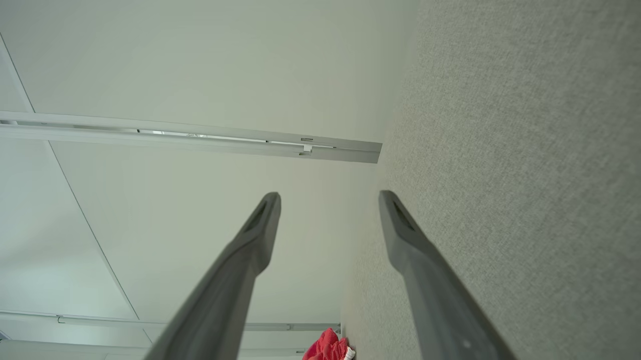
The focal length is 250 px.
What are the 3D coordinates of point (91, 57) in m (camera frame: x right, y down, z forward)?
(-0.581, -0.310, 0.596)

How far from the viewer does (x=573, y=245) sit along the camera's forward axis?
0.120m

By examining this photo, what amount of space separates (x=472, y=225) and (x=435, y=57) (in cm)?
18.2

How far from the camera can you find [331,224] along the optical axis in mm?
923

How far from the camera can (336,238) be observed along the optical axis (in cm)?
96.1

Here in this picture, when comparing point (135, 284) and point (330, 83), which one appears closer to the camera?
point (330, 83)

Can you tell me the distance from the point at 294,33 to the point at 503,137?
0.563m

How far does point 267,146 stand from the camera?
747 millimetres

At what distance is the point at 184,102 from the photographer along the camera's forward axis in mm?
667

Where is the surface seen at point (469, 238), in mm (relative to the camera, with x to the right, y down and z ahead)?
(117, 47, 192)

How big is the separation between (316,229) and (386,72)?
0.587 m

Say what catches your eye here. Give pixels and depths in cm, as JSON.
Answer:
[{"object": "garment", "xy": [328, 346], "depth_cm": 54.3}]

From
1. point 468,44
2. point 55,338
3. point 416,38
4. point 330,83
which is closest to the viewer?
point 468,44

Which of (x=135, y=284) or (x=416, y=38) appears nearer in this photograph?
(x=416, y=38)

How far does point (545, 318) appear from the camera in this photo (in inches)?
5.17

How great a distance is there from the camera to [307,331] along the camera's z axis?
1.305 m

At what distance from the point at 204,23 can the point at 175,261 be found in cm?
88.6

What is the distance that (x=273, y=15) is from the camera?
1.859 ft
